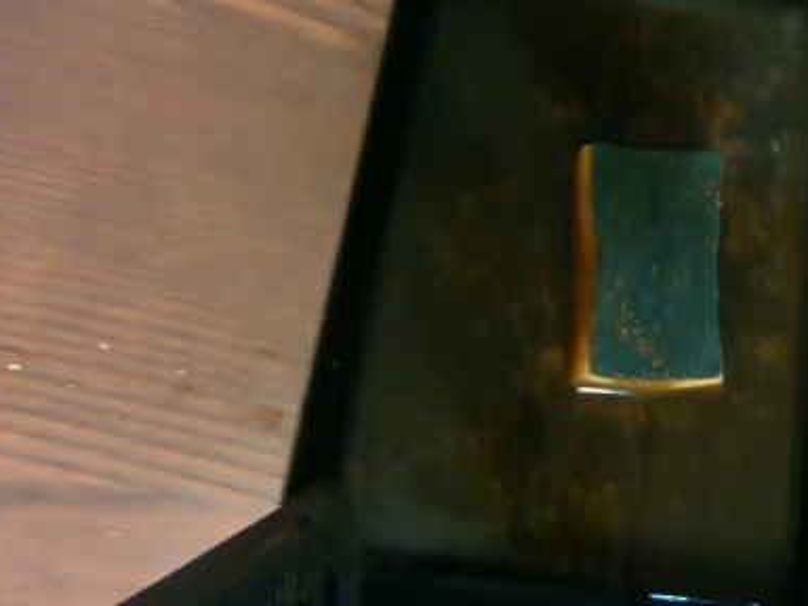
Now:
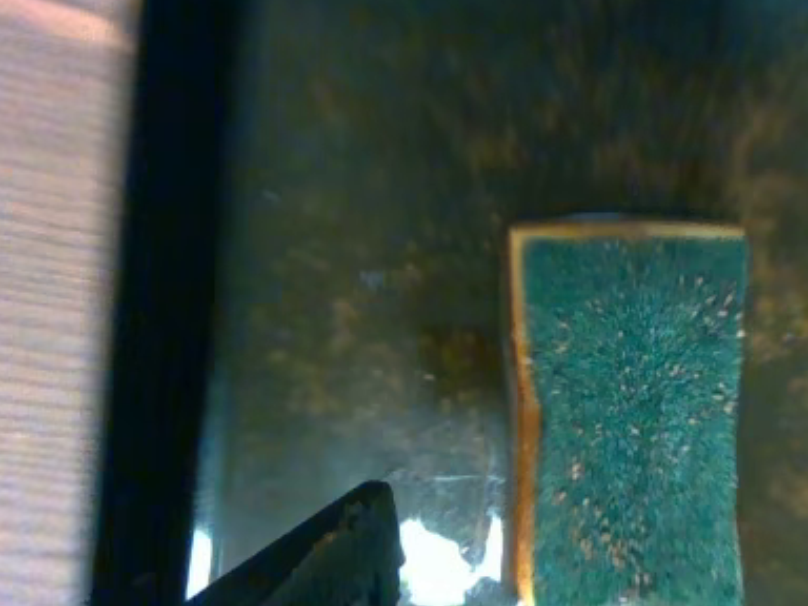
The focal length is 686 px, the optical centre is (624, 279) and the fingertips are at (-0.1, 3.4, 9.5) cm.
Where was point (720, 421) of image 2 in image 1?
[708, 260]
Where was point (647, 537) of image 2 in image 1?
[661, 336]
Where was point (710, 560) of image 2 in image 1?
[702, 345]
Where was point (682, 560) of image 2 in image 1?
[684, 348]
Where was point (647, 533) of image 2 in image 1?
[661, 333]
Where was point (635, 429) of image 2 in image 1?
[656, 262]
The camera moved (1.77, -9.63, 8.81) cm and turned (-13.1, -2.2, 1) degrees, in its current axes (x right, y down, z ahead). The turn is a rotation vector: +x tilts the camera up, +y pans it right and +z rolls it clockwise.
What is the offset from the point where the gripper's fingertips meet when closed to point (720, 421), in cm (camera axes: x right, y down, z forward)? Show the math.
In image 1: (708, 260)
Lens distortion: small
Corrected for the turn = (708, 260) rotated by (13.1, 2.2, -1) degrees = (737, 97)
Parallax in y = 97 - 421 = -324 px
Pixels from centre = 97 - 279 = -182 px
Depth = (focal length * move down - pixels from centre * move ahead) / parallax = (686 * (-9.63) - (-182) * 8.81) / (-324) = (-6606.18 - (-1603.42)) / (-324) = -5002.76 / (-324) = 15.4 cm
Right of the camera = (x - centre x) * depth / focal length = (720 - 624) * 15.4 / 686 = 2.2 cm
Down from the camera = (y - centre y) * depth / focal length = (421 - 279) * 15.4 / 686 = 3.2 cm
From the fingertips = (right, down, depth) - fingertips = (2.2, 3.2, 15.4) - (-0.1, 3.4, 9.5) = (2.3, -0.2, 5.9) cm
Between the fingers? no
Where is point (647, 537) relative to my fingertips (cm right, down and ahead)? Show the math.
In image 1: (661, 336)
Lens distortion: small
Corrected for the turn = (661, 336) rotated by (13.1, 2.2, -1) degrees = (688, 177)
Parallax in y = 177 - 537 = -360 px
Pixels from centre = 177 - 279 = -102 px
Depth = (focal length * move down - pixels from centre * move ahead) / parallax = (686 * (-9.63) - (-102) * 8.81) / (-360) = (-6606.18 - (-898.62)) / (-360) = -5707.56 / (-360) = 15.9 cm
Right of the camera = (x - centre x) * depth / focal length = (647 - 624) * 15.9 / 686 = 0.5 cm
Down from the camera = (y - centre y) * depth / focal length = (537 - 279) * 15.9 / 686 = 6.0 cm
From the fingertips = (right, down, depth) - fingertips = (0.5, 6.0, 15.9) - (-0.1, 3.4, 9.5) = (0.6, 2.6, 6.4) cm
Between the fingers? no
